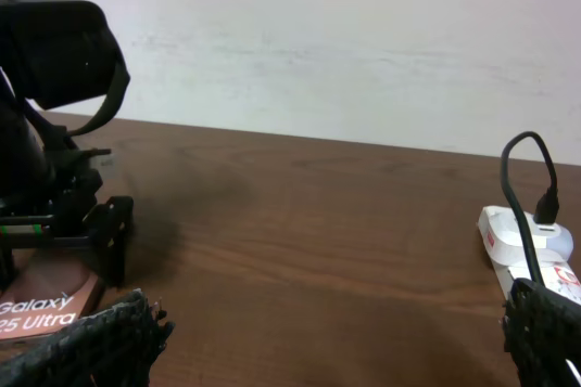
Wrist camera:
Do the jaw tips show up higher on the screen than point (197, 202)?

No.

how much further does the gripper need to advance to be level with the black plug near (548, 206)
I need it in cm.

Approximately 22.2 cm.

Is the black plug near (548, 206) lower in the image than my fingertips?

No.

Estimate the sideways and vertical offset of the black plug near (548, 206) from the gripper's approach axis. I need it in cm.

Right 21.3 cm / down 7.9 cm.

